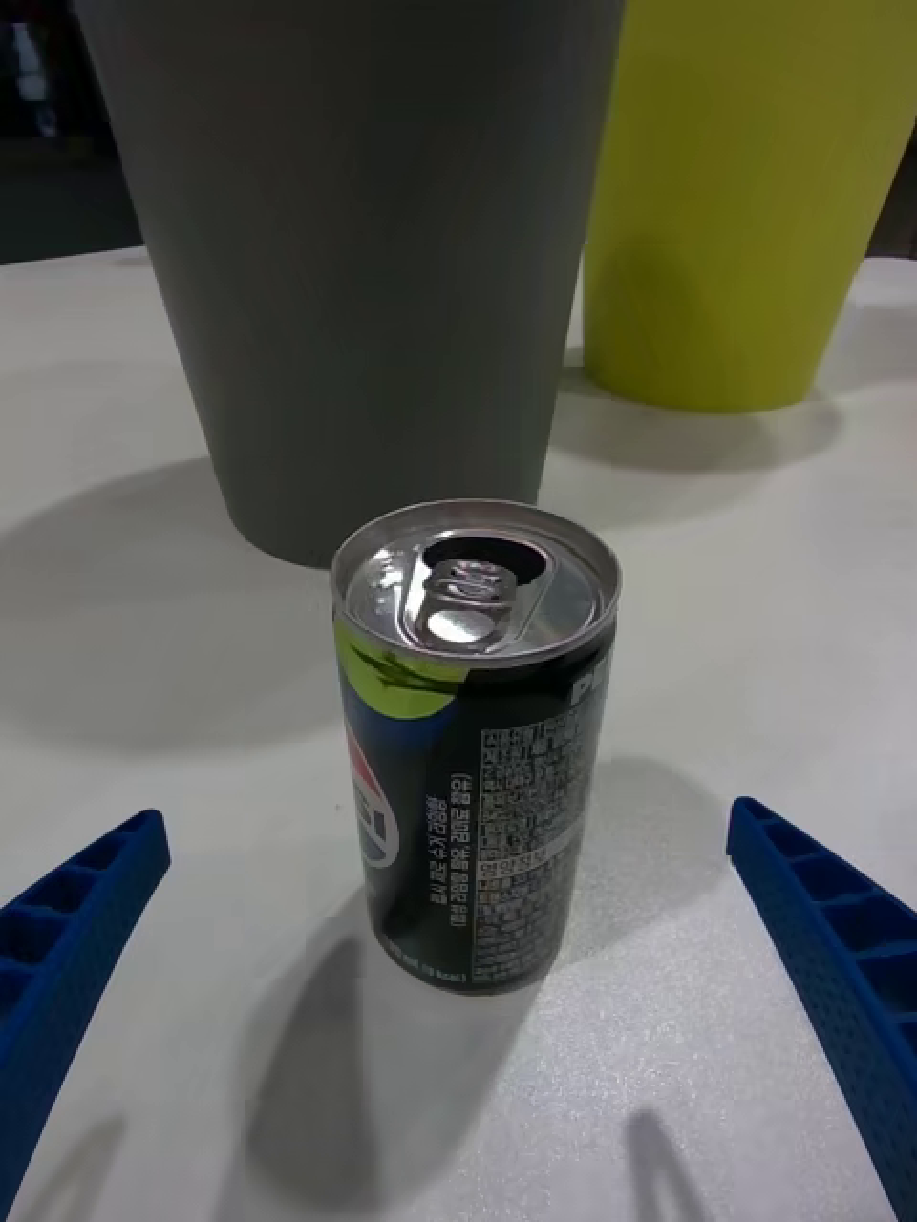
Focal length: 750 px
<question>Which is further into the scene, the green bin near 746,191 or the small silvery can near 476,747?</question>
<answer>green bin</answer>
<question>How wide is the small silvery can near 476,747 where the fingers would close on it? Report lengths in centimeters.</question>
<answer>4.9</answer>
